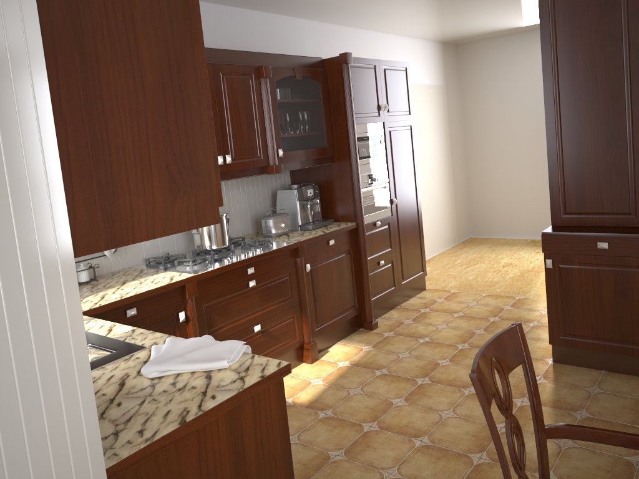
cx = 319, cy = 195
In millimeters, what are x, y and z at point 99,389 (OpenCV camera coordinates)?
(-616, 544, 1546)

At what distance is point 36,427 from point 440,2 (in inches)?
170

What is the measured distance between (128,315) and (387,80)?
9.26ft

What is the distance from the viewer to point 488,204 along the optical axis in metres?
6.98

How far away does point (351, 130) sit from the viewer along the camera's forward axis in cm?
396

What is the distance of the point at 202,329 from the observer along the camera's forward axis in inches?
116

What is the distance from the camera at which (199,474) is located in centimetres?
134

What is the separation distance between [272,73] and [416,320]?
213 centimetres

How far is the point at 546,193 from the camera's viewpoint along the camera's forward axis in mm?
6526

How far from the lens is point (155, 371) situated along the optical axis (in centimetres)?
157

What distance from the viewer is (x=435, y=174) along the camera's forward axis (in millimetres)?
6410

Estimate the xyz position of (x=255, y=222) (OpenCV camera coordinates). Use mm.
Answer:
(-473, 204, 4081)

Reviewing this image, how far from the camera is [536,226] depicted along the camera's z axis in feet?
21.8

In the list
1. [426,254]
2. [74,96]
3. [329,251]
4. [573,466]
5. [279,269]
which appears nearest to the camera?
[74,96]

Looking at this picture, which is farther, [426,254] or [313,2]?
[426,254]

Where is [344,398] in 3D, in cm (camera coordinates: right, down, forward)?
(14, 113, 308)

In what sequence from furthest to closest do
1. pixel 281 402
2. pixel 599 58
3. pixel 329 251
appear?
pixel 329 251, pixel 599 58, pixel 281 402

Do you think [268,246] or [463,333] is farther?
[463,333]

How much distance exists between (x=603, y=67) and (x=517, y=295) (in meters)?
2.22

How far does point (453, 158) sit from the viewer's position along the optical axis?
22.3ft

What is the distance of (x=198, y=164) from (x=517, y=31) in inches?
231

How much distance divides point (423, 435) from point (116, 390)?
1.64 metres

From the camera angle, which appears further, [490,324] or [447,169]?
[447,169]
